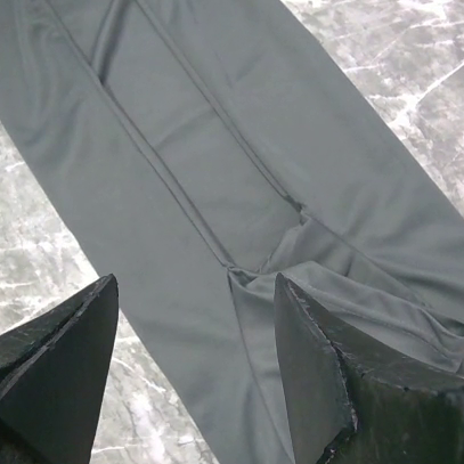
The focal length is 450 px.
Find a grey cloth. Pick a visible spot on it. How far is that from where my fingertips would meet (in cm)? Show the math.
Where the fingertips would meet: pixel (193, 288), depth: about 14.9 cm
Grey cloth: pixel (206, 152), depth: about 34.3 cm
Forward = object depth - fingertip depth = 34.3 - 14.9 = 19.4 cm
Right of the fingertips: about 0.3 cm
Down from the fingertips: about -8.0 cm
Straight-line distance = sqrt(forward^2 + right^2 + down^2) = sqrt(19.4^2 + 0.3^2 + (-8.0)^2) = 21.0 cm
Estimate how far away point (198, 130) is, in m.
0.347
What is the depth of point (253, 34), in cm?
35.0
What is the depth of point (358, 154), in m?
0.321
